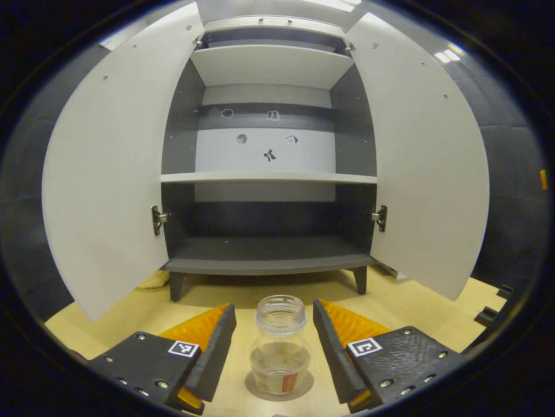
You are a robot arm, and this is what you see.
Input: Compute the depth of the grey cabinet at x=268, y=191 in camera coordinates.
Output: I'd say 609 mm.
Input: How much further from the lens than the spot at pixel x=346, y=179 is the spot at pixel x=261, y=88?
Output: Around 223 mm deeper.
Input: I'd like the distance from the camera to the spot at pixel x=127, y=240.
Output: I'd estimate 212 mm.
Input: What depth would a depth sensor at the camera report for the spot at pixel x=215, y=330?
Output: Close to 94 mm.
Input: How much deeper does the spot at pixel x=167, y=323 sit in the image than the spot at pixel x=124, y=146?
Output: That's about 92 mm.
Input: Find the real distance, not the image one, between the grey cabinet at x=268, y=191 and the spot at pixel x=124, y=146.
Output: Roughly 465 mm.
